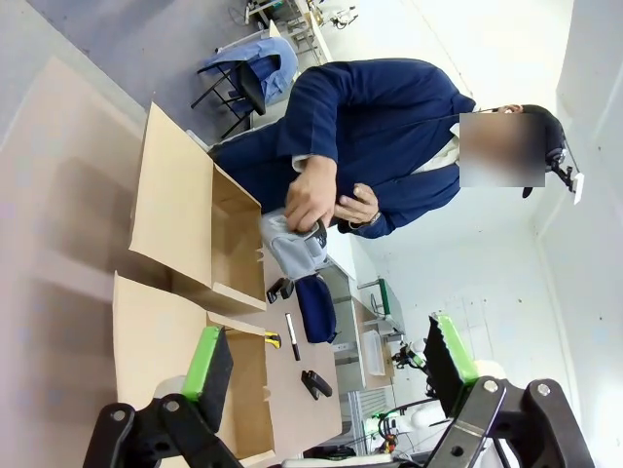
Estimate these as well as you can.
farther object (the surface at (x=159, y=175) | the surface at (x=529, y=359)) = surface at (x=529, y=359)
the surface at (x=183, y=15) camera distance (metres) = 2.18
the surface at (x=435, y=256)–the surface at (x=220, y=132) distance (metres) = 2.62
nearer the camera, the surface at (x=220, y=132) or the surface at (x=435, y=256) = surface at (x=220, y=132)
